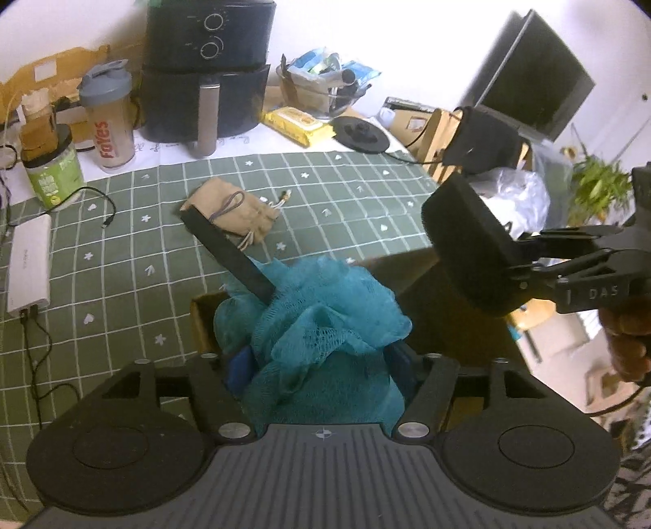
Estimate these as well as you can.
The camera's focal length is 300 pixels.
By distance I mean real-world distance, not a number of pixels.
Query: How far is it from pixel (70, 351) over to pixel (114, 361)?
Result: 6.9 centimeters
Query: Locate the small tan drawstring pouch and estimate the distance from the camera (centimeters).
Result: (231, 212), 42.1 centimeters
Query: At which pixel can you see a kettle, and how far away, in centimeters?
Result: No kettle in view, so I can't say.
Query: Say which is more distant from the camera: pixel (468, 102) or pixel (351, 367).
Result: pixel (468, 102)
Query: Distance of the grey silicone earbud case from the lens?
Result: This photo doesn't show any grey silicone earbud case.
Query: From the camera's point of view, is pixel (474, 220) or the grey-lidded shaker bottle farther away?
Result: the grey-lidded shaker bottle
